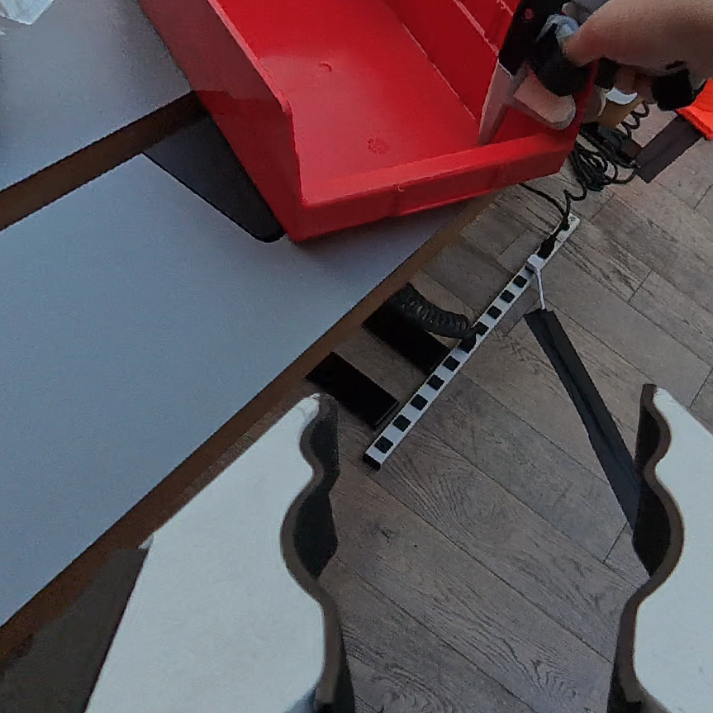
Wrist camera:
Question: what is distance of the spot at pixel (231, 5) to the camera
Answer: Looks like 55.2 centimeters.

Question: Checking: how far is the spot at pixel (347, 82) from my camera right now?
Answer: Maybe 53.0 centimeters.

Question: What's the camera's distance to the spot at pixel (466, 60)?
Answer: The spot at pixel (466, 60) sits about 52.9 centimeters away.

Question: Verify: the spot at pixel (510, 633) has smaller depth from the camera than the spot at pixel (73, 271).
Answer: No.

